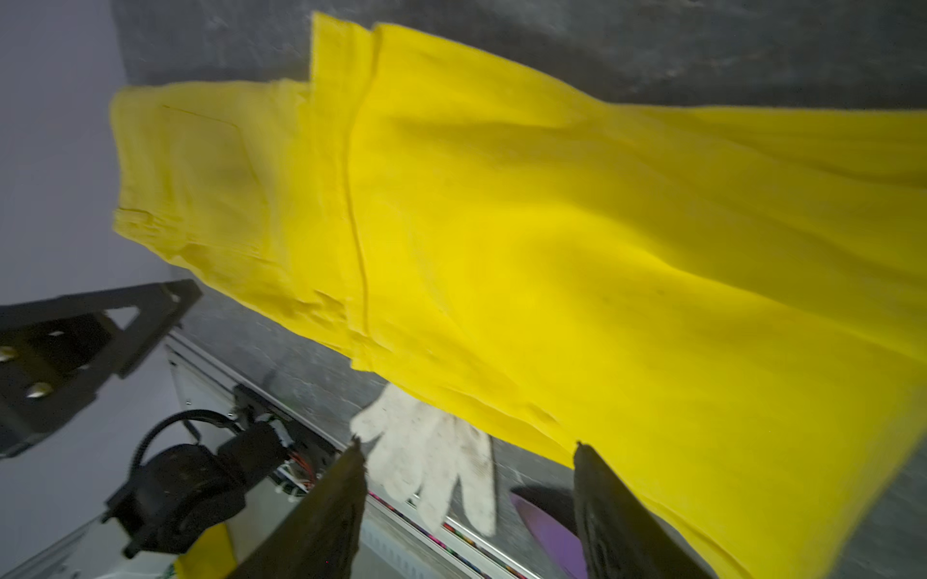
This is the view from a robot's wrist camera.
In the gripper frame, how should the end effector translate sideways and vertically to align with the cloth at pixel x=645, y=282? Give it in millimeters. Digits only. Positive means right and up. +81, +23
